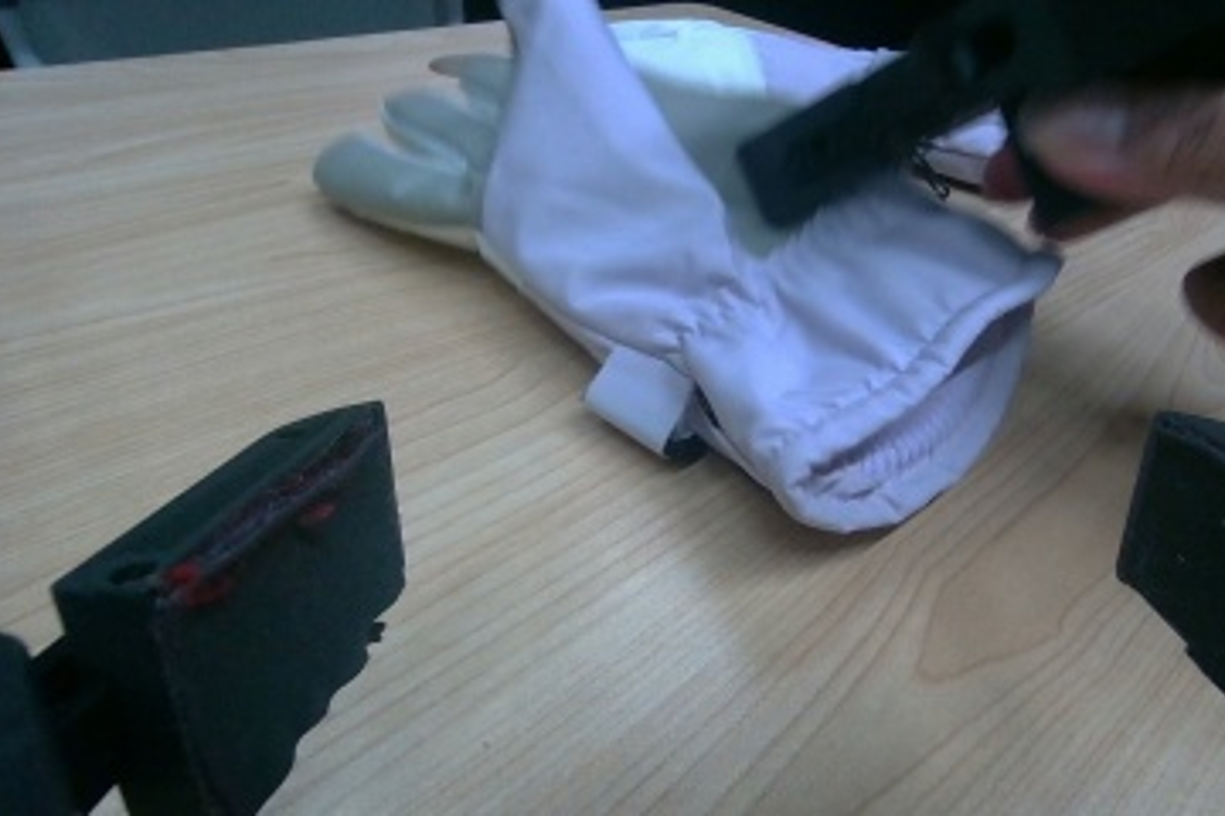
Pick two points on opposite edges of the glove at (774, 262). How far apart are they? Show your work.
True size: about 16.4 cm
Edge pixels: (517, 57), (988, 433)
Apparent size = sqrt((988 - 517)^2 + (433 - 57)^2) = 603 px
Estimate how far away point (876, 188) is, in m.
0.185
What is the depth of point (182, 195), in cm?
27.1
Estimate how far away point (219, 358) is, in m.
0.199
